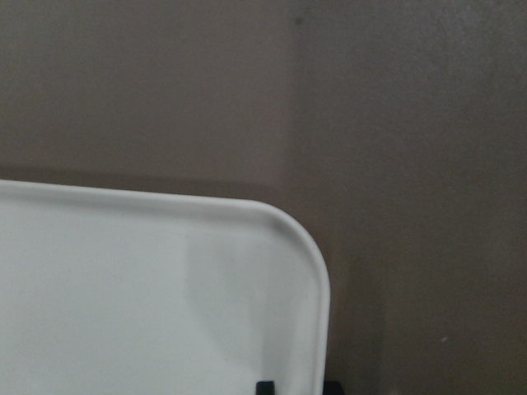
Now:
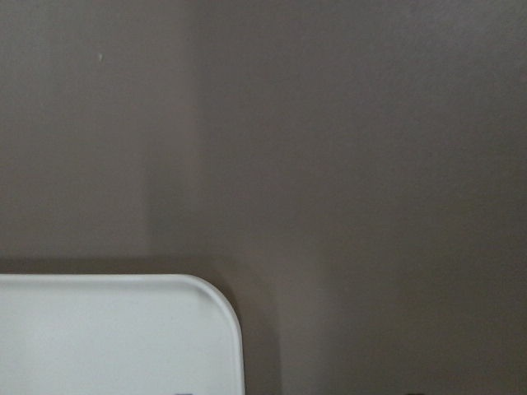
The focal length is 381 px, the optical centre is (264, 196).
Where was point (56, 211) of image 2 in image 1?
out of view
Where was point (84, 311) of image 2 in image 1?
out of view
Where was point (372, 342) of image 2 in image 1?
out of view
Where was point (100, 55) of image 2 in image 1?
out of view
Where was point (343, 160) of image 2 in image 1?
out of view
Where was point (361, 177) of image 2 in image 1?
out of view
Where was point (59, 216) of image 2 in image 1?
out of view
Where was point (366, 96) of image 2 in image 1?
out of view
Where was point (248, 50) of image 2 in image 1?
out of view
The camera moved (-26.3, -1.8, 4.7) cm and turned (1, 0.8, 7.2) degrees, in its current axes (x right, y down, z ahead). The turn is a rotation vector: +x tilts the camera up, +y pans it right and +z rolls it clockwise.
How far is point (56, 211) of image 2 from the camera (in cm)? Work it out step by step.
In image 1: out of view, so can't triangulate
Estimated depth ~ 24.4 cm
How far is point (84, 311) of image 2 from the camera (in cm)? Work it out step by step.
In image 1: out of view, so can't triangulate
Estimated depth ~ 23.5 cm
